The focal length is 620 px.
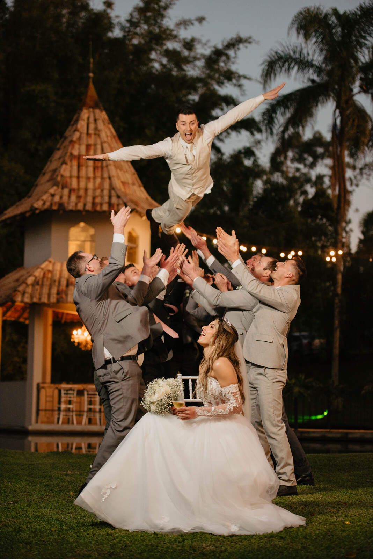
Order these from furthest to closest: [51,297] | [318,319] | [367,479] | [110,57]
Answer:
1. [318,319]
2. [110,57]
3. [51,297]
4. [367,479]

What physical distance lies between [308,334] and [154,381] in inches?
1692

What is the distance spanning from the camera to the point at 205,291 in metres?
5.99

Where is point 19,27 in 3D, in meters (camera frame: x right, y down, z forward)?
(-6.24, -9.38, 23.14)

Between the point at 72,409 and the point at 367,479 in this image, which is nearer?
the point at 367,479

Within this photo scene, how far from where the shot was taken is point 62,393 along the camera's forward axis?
1638 centimetres

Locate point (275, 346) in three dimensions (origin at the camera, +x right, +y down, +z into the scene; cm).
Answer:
(84, 63, 584)

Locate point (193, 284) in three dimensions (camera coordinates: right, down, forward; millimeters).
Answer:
(67, 50, 6098)

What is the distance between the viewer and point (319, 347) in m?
41.8

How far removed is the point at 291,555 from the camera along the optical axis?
147 inches

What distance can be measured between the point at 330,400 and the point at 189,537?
13.3m

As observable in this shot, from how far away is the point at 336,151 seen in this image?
19984 mm

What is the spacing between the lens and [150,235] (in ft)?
61.4

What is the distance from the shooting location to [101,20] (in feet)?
79.3

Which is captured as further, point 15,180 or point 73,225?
point 15,180

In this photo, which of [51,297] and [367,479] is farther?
[51,297]

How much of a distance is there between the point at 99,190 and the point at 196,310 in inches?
399

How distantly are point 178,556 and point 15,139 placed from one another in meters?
21.0

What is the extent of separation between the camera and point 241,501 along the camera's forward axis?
14.3 ft

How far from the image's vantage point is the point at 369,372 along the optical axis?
3091 cm

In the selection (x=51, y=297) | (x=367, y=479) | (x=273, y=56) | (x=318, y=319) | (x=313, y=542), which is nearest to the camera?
(x=313, y=542)

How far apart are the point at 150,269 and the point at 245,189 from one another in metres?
20.2

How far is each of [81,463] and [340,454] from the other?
403 cm
